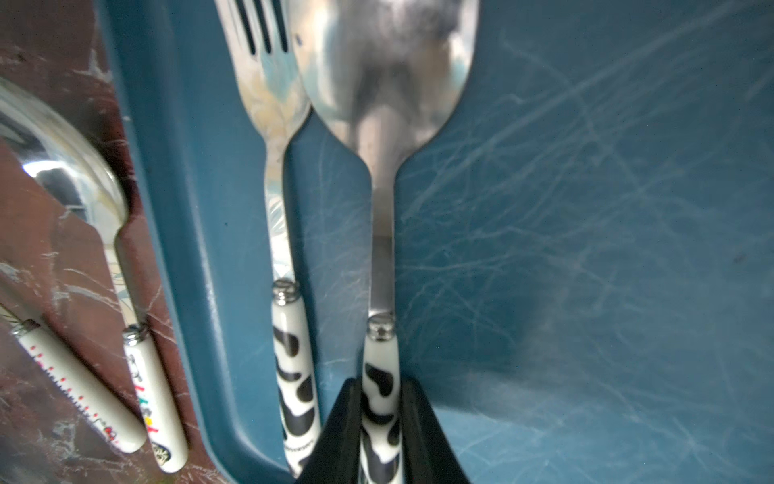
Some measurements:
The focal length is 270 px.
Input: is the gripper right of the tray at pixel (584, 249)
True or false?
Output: false
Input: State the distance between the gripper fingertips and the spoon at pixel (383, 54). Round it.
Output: The gap is 10 centimeters.
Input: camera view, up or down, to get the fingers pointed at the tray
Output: Should be up.
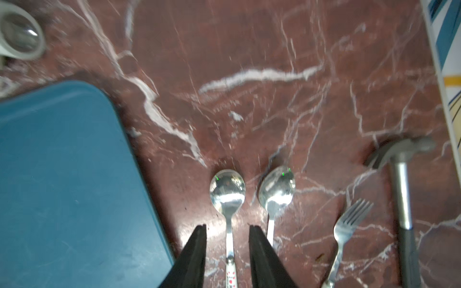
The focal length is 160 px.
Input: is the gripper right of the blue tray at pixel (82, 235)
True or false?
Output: true
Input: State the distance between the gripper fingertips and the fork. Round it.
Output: The gap is 17 centimeters.
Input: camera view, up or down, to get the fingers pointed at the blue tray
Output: Should be down.
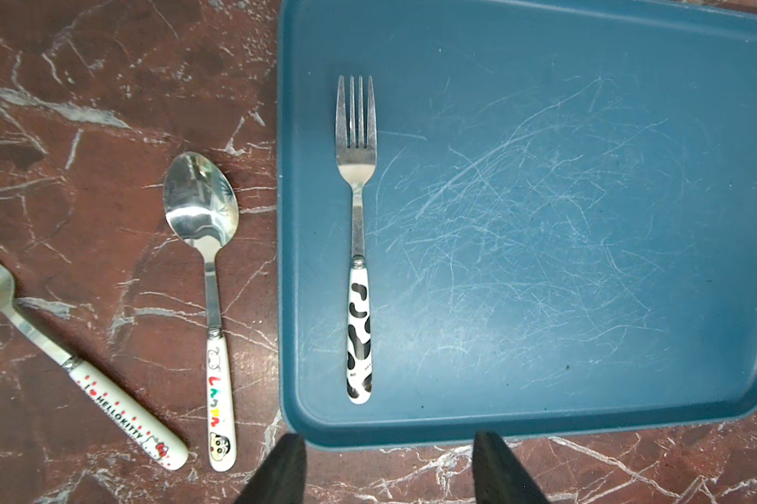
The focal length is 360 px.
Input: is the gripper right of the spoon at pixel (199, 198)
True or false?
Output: true
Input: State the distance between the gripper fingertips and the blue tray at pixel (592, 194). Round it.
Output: The gap is 21 centimeters.
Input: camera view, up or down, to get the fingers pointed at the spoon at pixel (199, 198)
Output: Should be up.
